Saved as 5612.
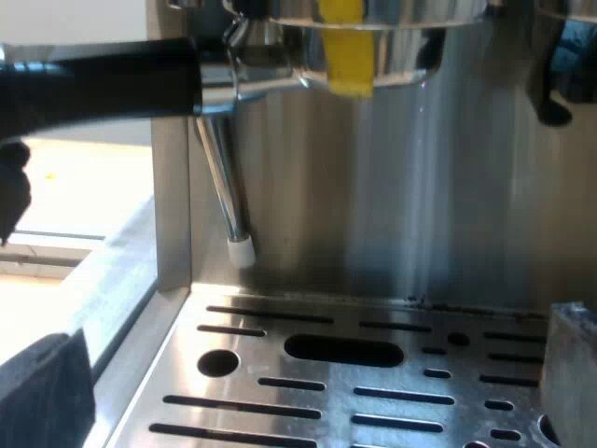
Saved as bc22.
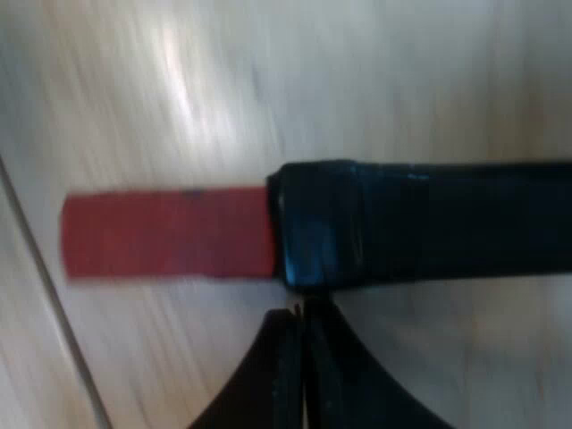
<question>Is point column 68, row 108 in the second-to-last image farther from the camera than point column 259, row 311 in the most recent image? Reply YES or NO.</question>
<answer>YES</answer>
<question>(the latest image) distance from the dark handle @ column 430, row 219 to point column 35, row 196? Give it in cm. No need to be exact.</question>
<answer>10cm</answer>
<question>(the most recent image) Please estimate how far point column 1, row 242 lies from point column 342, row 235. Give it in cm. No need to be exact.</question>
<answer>9cm</answer>
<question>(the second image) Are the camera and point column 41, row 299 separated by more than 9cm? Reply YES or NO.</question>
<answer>YES</answer>
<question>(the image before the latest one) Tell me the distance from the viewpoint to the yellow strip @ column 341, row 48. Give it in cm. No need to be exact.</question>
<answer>18cm</answer>
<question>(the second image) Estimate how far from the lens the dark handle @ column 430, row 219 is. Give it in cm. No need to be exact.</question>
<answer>10cm</answer>
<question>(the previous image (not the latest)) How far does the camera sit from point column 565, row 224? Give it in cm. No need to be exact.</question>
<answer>28cm</answer>
